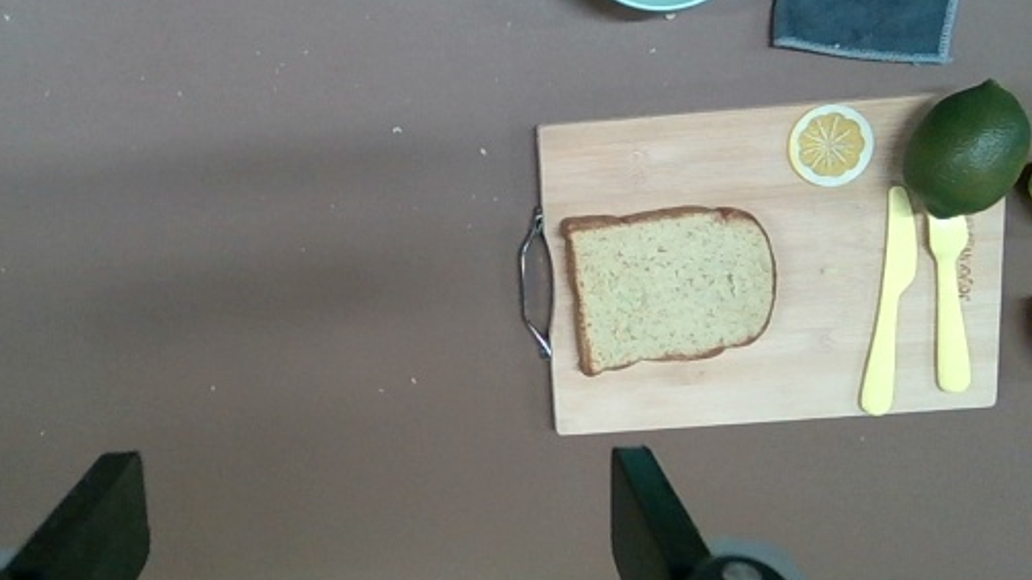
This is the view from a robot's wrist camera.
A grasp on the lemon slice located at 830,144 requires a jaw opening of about 5.9 cm.
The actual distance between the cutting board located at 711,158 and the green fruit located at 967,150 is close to 15.4 cm.
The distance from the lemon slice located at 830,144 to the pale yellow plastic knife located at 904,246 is 9.5 cm.
